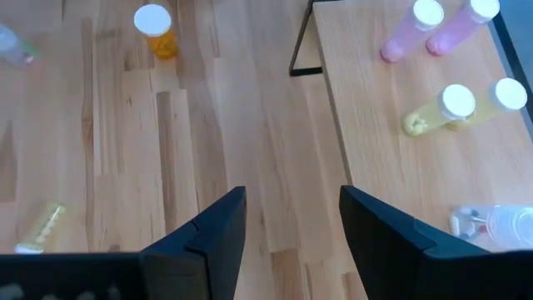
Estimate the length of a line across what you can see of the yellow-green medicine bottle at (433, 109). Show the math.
Real size ≈ 6.1 cm
Endpoints: (403, 120), (473, 96)
Size in pixels = √((473 - 403)² + (120 - 96)²) = 74 px
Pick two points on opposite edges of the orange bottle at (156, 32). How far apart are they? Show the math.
Real size ≈ 4.0 cm
Endpoints: (146, 39), (171, 22)
Size in pixels = √((171 - 146)² + (39 - 22)²) = 30 px
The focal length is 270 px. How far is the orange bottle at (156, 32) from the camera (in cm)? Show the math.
Distance = focal length · real size / size in pixels = 270 · 4.0 / 30 = 36.0 cm
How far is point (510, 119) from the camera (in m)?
0.28
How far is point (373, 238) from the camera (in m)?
0.08
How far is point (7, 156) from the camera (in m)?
0.35
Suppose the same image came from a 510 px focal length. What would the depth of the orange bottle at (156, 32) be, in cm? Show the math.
Distance = focal length · real size / size in pixels = 510 · 4.0 / 30 = 68.0 cm
